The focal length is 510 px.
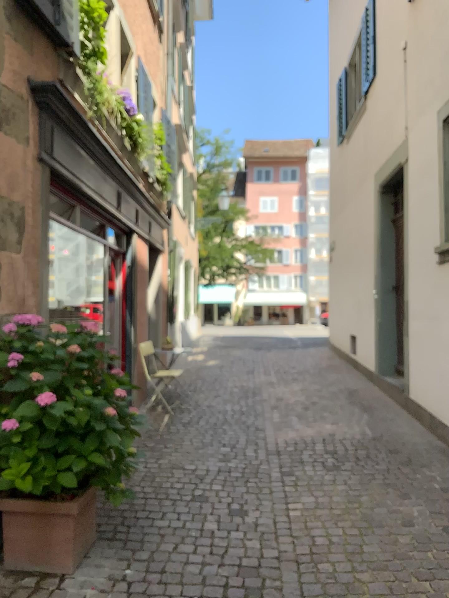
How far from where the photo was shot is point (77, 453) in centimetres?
255

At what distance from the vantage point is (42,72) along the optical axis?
331 cm

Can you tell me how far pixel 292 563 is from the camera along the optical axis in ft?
9.07

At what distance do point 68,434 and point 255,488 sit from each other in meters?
1.72

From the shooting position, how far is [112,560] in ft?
8.98

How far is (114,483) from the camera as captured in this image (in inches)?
106

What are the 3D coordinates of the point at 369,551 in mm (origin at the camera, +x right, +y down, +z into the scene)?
(810, 1430, 2848)

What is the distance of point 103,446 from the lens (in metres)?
2.68

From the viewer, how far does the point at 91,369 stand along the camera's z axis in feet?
10.1

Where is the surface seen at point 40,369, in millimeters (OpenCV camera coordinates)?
(-952, 369, 2598)

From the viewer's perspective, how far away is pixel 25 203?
293 centimetres

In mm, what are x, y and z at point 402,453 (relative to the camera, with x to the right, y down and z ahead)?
(1543, 1363, 4422)

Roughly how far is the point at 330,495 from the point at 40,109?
10.6 ft

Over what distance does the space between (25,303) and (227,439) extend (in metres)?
2.67

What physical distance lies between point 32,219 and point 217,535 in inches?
85.7

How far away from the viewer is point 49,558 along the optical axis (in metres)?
2.61

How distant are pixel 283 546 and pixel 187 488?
39.1 inches
